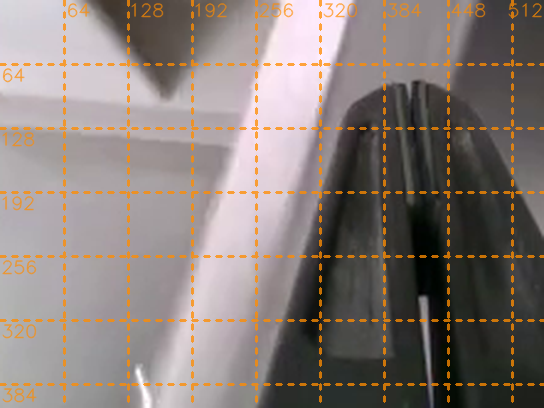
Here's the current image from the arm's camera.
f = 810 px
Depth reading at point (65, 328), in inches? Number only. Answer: 41
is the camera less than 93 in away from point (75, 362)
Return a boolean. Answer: true
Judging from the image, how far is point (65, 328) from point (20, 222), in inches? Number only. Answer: 6
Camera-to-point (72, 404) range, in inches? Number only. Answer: 40
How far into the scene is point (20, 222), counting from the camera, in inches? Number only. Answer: 41
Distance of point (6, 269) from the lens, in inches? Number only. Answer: 41
